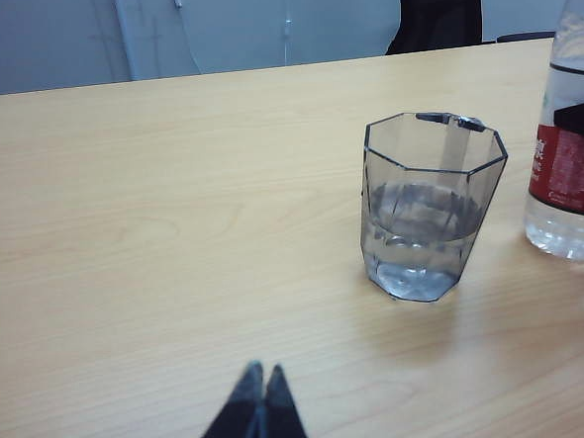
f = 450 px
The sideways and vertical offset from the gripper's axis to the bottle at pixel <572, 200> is 0.175 metres to the right and 0.059 metres down.
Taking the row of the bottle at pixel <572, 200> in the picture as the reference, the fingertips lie below it.
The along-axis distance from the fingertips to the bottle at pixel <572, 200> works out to 0.189 metres.
